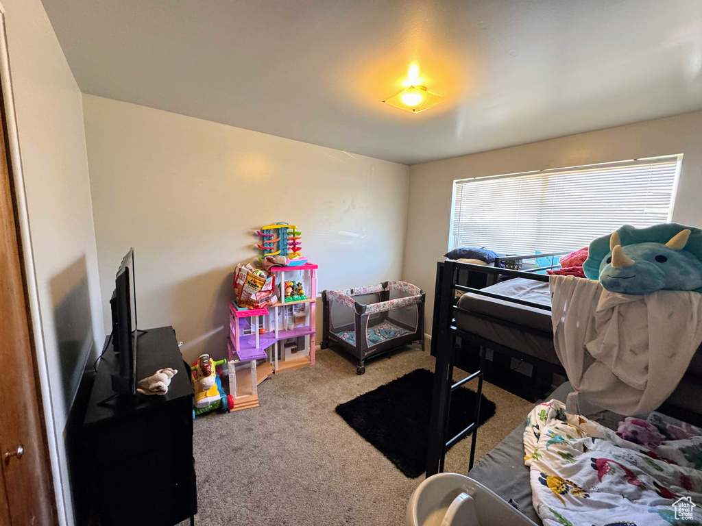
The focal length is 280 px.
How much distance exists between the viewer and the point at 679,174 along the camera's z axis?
6.33ft

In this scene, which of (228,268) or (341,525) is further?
(228,268)

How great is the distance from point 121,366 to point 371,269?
2.81 meters

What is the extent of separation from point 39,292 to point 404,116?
2191mm

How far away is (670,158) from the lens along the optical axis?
1.97m

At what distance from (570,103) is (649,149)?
32.3 inches

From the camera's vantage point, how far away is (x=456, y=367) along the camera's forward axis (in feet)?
9.78

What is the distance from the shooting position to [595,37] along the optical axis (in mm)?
1152

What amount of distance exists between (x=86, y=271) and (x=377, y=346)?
2.42 m

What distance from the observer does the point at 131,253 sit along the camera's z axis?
1503 mm

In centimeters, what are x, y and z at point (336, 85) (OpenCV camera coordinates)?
(-8, -106, 165)

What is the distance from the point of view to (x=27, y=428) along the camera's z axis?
79 centimetres

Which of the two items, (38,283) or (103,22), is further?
(103,22)

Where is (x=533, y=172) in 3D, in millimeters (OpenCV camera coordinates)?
(1752, -874, 2658)

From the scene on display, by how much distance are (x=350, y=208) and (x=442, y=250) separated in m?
1.27

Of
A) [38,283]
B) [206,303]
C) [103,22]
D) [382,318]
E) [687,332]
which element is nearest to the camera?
[687,332]

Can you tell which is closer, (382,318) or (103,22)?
(103,22)

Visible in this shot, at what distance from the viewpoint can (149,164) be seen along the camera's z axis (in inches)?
85.3

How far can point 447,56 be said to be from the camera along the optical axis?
1320mm

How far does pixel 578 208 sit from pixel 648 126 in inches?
27.0

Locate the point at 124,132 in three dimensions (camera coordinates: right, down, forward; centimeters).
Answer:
(-167, -97, 204)

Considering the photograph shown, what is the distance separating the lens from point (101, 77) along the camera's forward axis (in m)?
1.67

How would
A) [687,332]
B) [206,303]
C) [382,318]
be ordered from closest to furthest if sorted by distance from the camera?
[687,332] → [206,303] → [382,318]
